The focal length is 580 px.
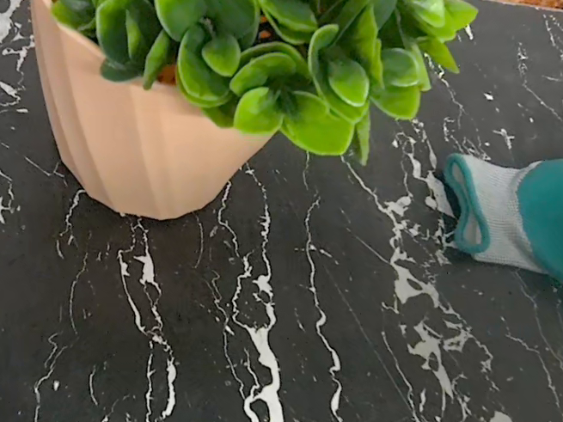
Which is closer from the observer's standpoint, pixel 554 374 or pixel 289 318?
pixel 289 318

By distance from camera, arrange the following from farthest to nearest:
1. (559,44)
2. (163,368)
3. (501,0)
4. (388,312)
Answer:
(501,0), (559,44), (388,312), (163,368)

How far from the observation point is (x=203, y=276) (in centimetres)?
30.7

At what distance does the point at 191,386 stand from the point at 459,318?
16.5cm

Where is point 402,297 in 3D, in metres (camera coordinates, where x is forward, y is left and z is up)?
(0.348, -0.065, -0.047)

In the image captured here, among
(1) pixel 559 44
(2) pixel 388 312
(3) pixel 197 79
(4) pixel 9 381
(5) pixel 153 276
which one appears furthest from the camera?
(1) pixel 559 44

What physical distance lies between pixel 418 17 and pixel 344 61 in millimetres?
39

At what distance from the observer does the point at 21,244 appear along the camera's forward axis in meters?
0.277

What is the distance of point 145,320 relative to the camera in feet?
0.931

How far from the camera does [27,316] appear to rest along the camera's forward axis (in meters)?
0.262

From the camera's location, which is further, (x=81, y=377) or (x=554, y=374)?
(x=554, y=374)

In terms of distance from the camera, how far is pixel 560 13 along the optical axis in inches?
21.11

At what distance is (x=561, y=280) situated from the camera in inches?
15.30

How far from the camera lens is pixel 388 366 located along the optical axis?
32.3cm

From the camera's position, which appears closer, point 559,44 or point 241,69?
point 241,69

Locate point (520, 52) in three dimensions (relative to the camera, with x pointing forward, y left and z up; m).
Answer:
(0.493, -0.175, 0.112)

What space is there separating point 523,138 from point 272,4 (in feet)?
1.036

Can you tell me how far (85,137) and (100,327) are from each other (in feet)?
0.292

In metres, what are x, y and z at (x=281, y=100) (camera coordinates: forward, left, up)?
(0.197, 0.002, 0.034)

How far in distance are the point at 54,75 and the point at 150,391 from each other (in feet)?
0.471

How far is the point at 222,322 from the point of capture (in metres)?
0.299

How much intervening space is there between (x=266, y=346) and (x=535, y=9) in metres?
0.376

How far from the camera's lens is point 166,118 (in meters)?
0.215
